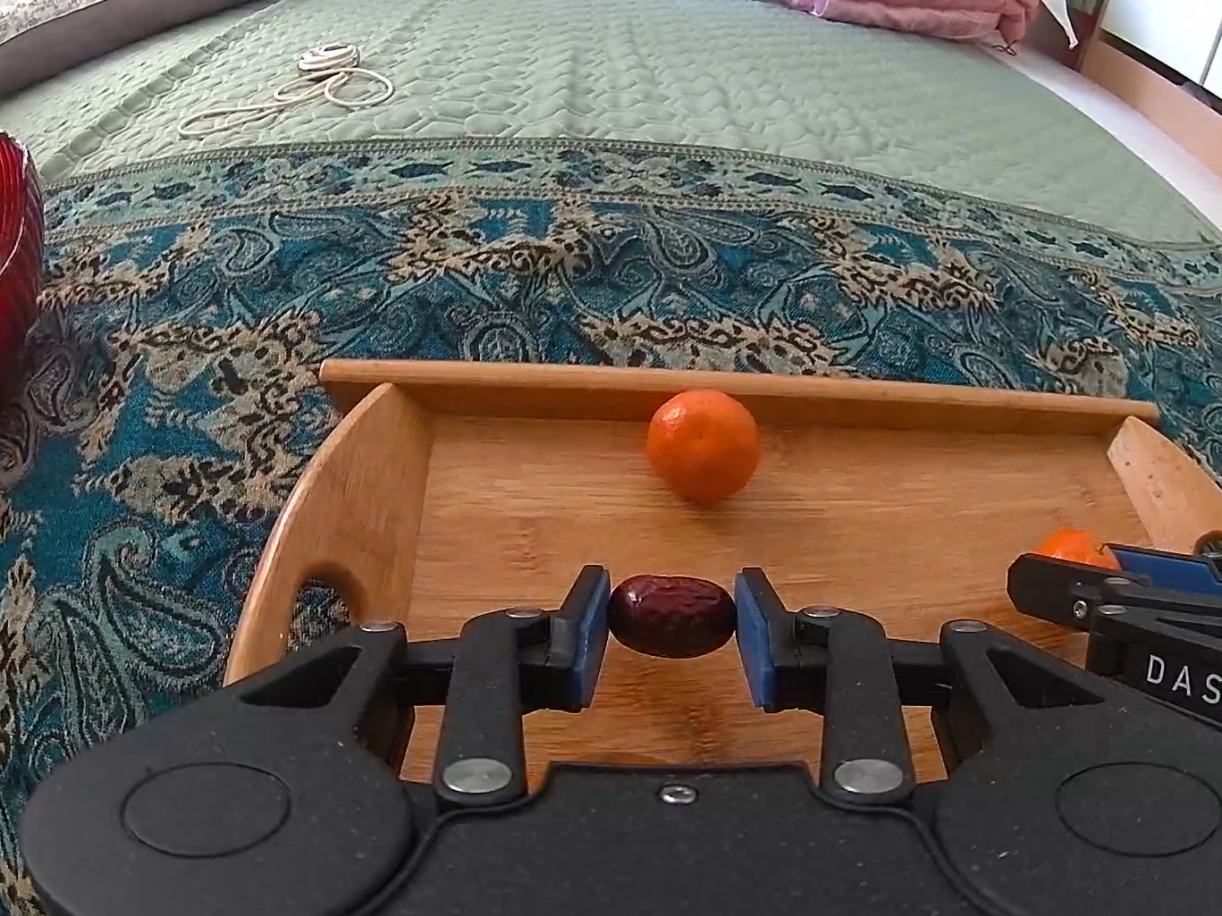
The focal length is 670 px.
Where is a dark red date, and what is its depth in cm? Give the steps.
Position in the image: (670, 617)
Edge pixels: (670, 659), (674, 576)
Apparent span = √((674 - 670)² + (659 - 576)²) = 83 px
True span ≈ 1.7 cm
Distance from the camera = focal length · true span / apparent span = 670 · 1.7 / 83 = 13.7 cm
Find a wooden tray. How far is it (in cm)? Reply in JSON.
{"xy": [859, 536], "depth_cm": 21.9}
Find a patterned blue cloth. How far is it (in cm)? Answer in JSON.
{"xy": [590, 277], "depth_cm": 30.7}
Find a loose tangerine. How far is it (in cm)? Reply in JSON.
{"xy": [702, 444], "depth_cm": 20.4}
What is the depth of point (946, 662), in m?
0.091
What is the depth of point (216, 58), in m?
0.552
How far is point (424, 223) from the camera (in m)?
0.323
